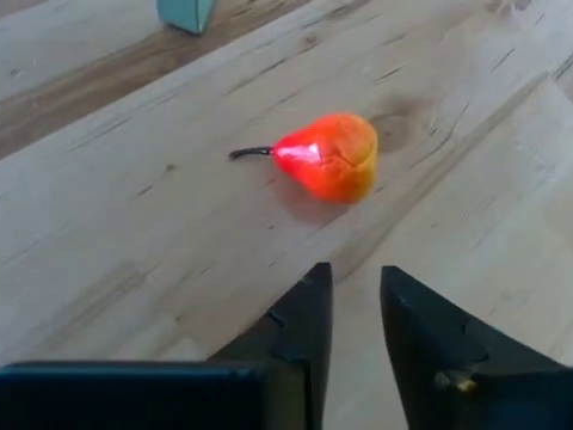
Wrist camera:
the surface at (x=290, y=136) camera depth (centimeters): 13.2
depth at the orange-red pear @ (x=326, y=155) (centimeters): 12.1
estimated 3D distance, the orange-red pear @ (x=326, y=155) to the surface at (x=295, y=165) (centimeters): 1.2
